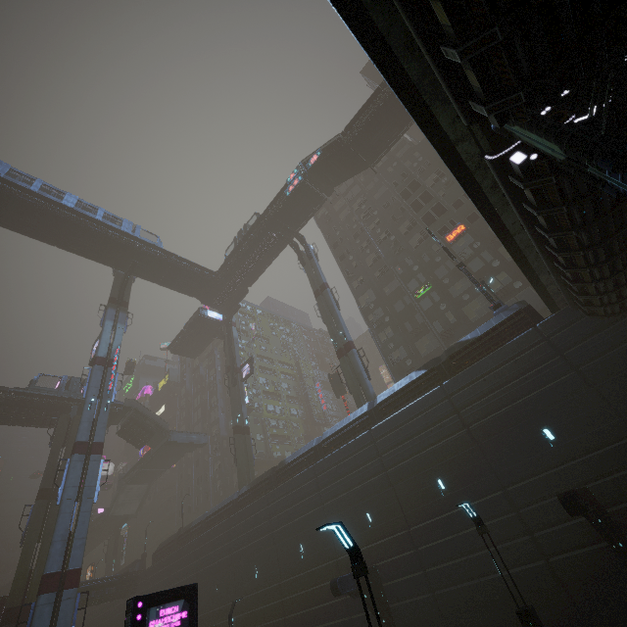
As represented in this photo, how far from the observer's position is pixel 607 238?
975 cm

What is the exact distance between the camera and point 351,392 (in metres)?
29.8

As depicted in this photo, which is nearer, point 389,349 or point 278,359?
point 389,349

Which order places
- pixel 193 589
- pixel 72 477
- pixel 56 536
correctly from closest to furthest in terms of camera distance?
pixel 193 589
pixel 56 536
pixel 72 477

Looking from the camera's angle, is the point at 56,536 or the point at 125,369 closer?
the point at 56,536

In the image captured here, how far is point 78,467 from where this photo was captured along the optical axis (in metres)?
25.7

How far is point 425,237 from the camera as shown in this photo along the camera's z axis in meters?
37.9

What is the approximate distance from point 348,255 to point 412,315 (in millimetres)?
13910

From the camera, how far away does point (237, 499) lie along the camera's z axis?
30109mm

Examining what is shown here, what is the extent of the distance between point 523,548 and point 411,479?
5939 mm

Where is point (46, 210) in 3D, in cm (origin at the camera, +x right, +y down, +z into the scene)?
(-2834, -1097, 3328)

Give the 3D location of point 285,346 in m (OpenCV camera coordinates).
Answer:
(-6.93, 8.15, 77.81)

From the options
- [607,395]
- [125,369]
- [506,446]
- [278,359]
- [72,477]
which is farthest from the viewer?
[278,359]

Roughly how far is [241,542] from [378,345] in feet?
75.0

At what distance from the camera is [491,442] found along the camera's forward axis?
16.6 m

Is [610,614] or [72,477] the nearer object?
[610,614]

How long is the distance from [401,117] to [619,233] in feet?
96.9

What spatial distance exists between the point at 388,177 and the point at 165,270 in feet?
109

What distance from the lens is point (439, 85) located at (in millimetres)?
7074

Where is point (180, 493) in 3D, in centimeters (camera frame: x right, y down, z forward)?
(-2391, 3238, 5647)

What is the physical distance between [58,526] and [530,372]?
32.9m

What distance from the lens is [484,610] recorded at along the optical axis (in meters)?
14.7

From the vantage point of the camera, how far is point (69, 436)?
35.4 metres
